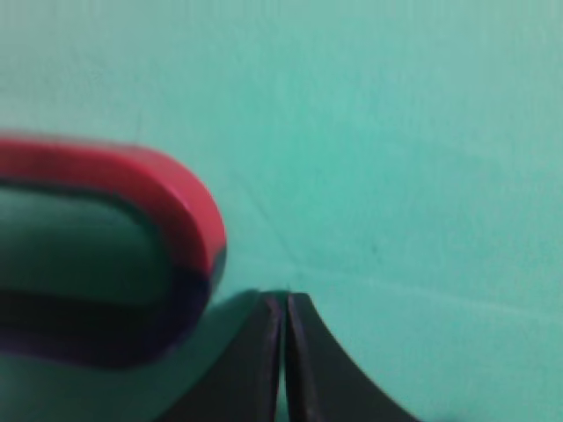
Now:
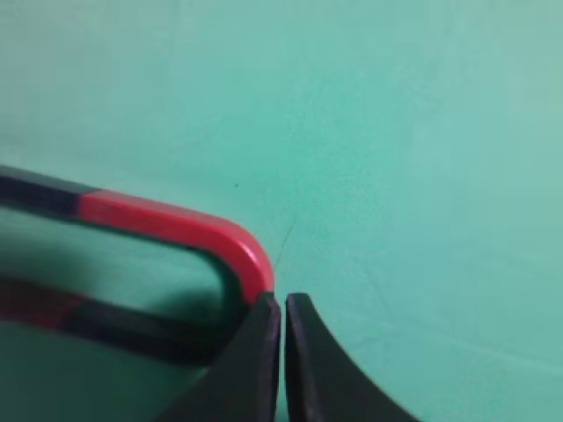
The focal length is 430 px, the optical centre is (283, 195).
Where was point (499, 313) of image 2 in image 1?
[430, 234]
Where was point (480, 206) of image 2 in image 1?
[394, 86]
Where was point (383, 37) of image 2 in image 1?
out of view
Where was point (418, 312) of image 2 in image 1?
[324, 242]
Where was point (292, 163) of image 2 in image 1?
[128, 49]
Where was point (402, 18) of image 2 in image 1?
out of view
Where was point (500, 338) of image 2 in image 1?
[435, 266]
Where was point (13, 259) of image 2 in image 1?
out of view
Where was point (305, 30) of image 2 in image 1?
out of view
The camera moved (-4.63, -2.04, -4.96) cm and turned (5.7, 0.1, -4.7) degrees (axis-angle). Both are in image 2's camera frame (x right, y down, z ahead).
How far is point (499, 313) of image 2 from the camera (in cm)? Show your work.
Match in image 1: (430, 234)
Lens distortion: small
With the camera's turn undone = (430, 234) rotated by (-5.7, -0.1, 4.7) degrees = (426, 290)
Disparity in x = 426 - 499 = -73 px
Pixels from centre = 426 - 283 = 143 px
Depth = (focal length * move right - pixels from centre * move ahead) / disparity = (430 * (-4.63) - 143 * (-4.96)) / (-73) = (-1990.9 - (-709.28)) / (-73) = -1281.62 / (-73) = 17.6 cm
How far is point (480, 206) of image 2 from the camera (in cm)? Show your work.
Match in image 1: (394, 86)
Lens distortion: small
With the camera's turn undone = (394, 86) rotated by (-5.7, -0.1, 4.7) degrees = (398, 140)
Disparity in x = 398 - 480 = -82 px
Pixels from centre = 398 - 283 = 115 px
Depth = (focal length * move right - pixels from centre * move ahead) / disparity = (430 * (-4.63) - 115 * (-4.96)) / (-82) = (-1990.9 - (-570.4)) / (-82) = -1420.5 / (-82) = 17.3 cm
